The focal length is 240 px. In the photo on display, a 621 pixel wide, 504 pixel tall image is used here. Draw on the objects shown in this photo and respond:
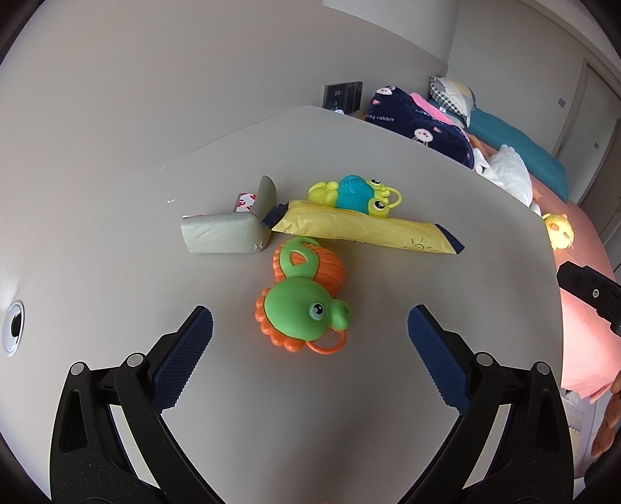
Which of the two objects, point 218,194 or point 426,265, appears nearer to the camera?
point 426,265

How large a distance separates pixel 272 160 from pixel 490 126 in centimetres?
183.1

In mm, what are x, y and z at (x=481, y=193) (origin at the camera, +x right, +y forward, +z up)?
(242, 271, 81)

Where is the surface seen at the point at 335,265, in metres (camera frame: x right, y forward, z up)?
(0.015, 0.145, -0.008)

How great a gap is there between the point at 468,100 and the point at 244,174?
6.260 ft

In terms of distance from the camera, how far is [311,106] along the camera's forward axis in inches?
16.08

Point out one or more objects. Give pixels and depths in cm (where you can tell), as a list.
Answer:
- grey table (349, 388): 12.0 cm
- blue-and-yellow frog toy (355, 193): 18.5 cm
- green-and-orange turtle toy (303, 303): 12.1 cm
- yellow snack wrapper (361, 229): 15.7 cm
- grey crumpled carton (228, 229): 15.1 cm
- small red-and-white wrapper (245, 201)

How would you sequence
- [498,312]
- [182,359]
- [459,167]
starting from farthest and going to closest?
[459,167] → [498,312] → [182,359]

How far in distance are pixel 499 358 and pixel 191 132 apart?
395 millimetres

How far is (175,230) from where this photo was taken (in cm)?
18.2

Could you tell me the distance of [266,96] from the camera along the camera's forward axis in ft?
1.038

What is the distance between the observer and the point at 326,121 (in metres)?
0.358

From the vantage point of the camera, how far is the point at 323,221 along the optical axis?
6.00 inches

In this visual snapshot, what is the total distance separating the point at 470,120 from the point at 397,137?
61.20 inches

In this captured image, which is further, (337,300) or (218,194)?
(218,194)

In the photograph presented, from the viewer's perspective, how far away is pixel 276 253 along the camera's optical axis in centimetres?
15.7

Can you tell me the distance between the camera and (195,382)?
112mm

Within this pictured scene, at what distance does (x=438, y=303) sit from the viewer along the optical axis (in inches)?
6.26
